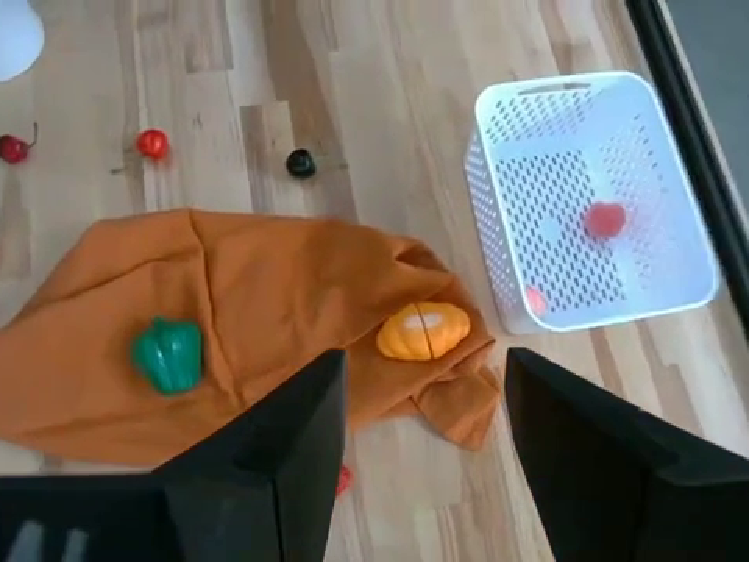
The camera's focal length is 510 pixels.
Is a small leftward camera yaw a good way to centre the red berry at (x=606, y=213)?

no

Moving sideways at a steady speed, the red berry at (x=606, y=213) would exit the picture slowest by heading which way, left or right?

left

